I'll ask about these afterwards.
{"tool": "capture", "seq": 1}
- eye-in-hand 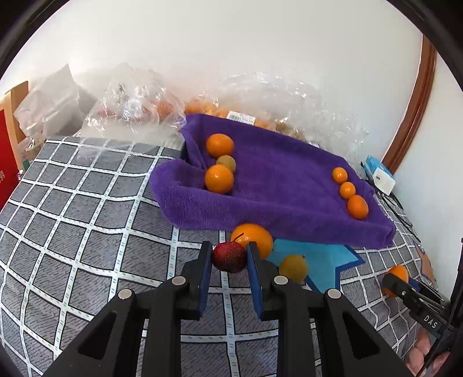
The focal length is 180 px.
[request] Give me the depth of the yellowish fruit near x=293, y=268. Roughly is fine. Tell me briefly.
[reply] 13 centimeters or so.
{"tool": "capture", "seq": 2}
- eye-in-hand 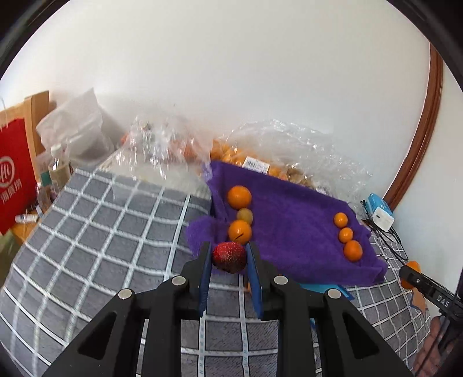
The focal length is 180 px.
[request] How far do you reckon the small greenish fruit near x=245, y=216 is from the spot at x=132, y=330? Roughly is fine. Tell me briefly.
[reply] Close to 22 centimeters.
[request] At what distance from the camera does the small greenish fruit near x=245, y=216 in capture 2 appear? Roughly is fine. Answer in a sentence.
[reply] Its depth is about 25 centimeters.
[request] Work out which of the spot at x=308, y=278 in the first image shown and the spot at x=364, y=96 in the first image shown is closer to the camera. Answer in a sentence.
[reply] That's the spot at x=308, y=278 in the first image shown.
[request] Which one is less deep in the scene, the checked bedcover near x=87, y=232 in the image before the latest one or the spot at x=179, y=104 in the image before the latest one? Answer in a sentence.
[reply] That would be the checked bedcover near x=87, y=232 in the image before the latest one.
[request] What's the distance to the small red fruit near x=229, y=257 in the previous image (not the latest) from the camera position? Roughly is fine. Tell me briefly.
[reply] About 11 centimeters from the camera.
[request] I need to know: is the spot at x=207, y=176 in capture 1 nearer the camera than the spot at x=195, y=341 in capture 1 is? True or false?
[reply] False.
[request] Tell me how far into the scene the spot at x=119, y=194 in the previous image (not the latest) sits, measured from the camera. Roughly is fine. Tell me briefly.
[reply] Close to 16 centimeters.
